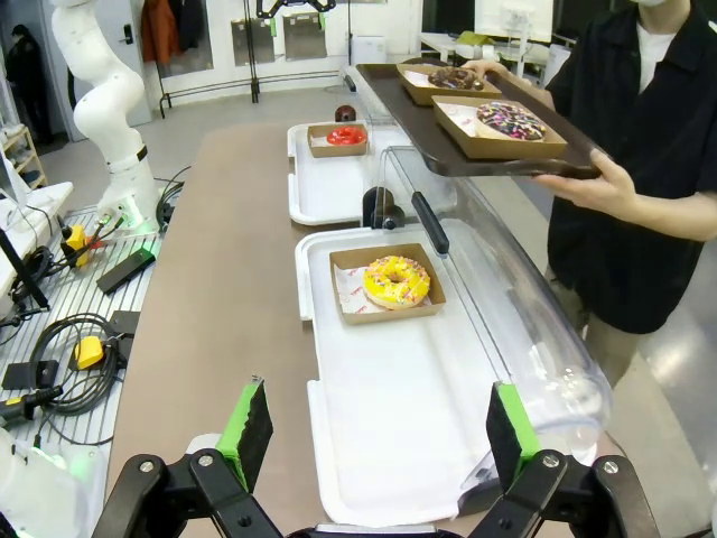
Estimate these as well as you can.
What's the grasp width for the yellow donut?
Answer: approximately 0.090 m
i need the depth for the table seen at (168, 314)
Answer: approximately 0.565 m
